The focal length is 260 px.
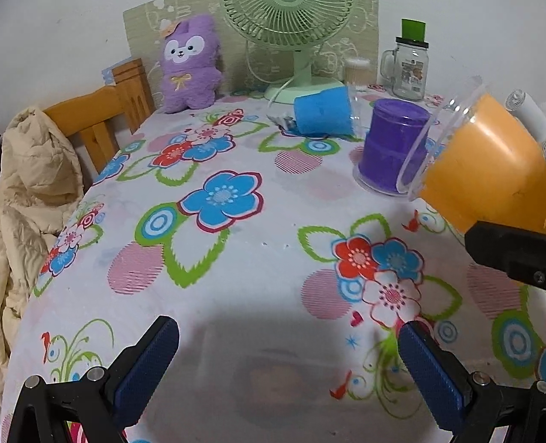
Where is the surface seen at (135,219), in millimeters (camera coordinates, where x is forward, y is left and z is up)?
(248, 143, 5)

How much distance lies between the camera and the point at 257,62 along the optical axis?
0.547 metres

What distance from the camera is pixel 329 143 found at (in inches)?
12.64

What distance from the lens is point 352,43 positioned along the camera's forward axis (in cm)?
51.5

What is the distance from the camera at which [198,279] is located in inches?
7.29

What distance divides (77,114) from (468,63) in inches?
43.15

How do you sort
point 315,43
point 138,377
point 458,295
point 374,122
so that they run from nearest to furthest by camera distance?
point 138,377 → point 458,295 → point 374,122 → point 315,43

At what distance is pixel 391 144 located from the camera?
0.205 meters

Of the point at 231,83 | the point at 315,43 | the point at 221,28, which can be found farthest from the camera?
the point at 231,83

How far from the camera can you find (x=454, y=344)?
0.403ft

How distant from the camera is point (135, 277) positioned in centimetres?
19.2

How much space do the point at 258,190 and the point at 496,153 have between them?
21.1 centimetres

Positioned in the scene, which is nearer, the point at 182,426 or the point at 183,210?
the point at 182,426

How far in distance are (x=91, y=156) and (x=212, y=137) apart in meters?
0.501

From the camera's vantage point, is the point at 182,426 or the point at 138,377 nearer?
the point at 138,377

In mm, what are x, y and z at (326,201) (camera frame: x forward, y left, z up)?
(235, -48, 18)

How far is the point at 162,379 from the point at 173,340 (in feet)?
0.184

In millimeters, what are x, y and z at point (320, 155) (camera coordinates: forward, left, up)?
(298, -55, 77)

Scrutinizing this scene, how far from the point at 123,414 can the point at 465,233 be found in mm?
143

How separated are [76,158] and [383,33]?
2.899 ft

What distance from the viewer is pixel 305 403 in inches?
4.51

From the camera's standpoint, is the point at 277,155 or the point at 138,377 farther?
the point at 277,155

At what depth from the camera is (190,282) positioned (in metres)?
0.184
